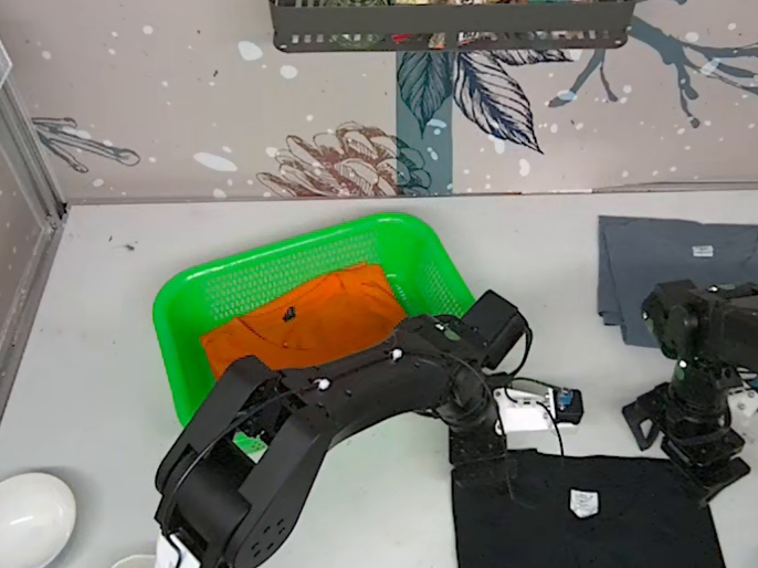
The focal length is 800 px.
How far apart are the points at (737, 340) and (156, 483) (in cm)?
49.3
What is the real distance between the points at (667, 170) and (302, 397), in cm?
90.3
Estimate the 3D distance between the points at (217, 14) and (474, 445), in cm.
63.2
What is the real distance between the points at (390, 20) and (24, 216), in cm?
69.2
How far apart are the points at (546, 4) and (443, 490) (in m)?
0.56
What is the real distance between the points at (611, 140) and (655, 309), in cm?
44.7
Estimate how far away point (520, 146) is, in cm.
123.9
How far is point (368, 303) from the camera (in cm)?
107.2
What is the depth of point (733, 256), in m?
1.14
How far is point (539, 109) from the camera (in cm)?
120.5
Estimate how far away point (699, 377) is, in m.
0.79
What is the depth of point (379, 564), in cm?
87.9
